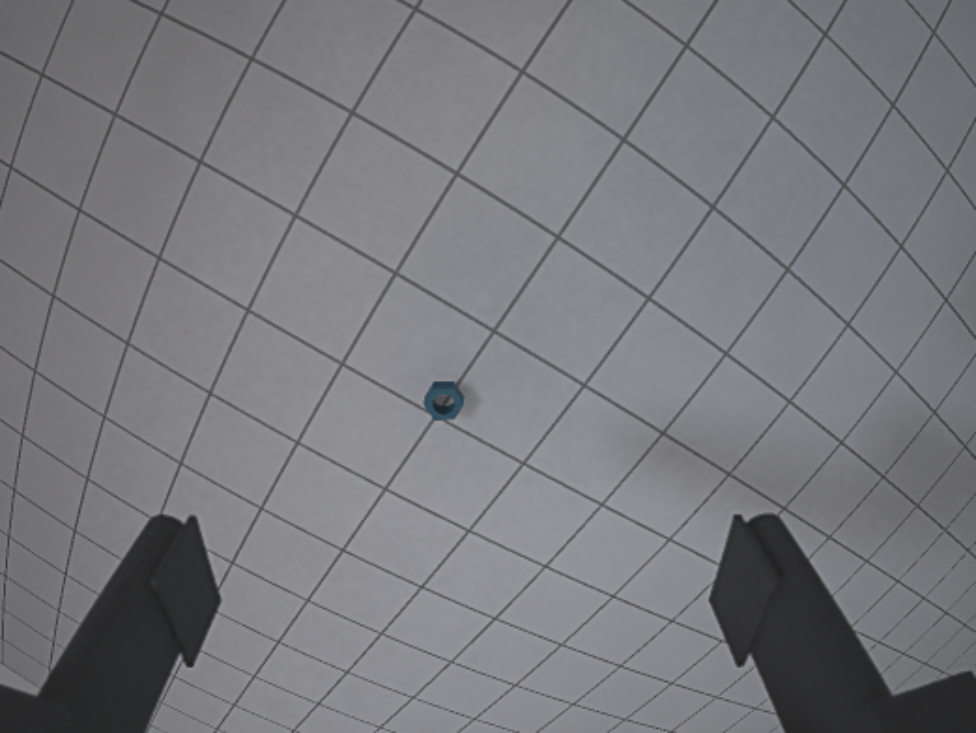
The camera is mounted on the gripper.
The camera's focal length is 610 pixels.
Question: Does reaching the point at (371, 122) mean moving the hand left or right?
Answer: Left

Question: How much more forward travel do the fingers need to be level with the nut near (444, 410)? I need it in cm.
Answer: 11.5 cm

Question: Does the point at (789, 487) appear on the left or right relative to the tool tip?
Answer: Right

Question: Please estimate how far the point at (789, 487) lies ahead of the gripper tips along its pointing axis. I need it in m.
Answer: 0.118 m

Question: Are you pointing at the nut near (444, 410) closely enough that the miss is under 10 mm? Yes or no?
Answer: No

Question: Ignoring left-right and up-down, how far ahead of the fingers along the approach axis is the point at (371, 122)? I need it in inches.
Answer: 4.6 in

